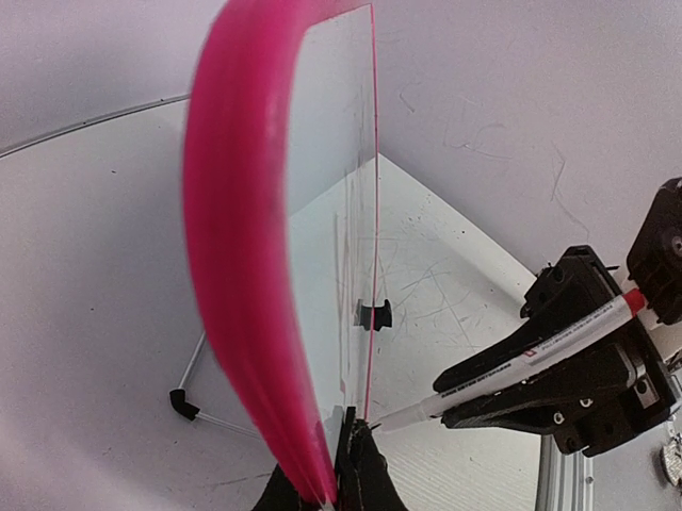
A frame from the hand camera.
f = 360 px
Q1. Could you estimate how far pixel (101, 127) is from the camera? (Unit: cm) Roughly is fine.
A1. 40

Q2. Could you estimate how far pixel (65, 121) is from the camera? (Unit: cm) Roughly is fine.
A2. 38

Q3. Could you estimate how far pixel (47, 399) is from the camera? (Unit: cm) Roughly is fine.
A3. 19

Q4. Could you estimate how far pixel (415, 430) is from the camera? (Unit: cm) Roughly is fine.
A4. 31

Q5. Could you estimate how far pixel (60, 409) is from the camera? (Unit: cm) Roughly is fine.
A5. 19

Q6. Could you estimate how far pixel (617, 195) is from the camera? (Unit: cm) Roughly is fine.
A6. 55

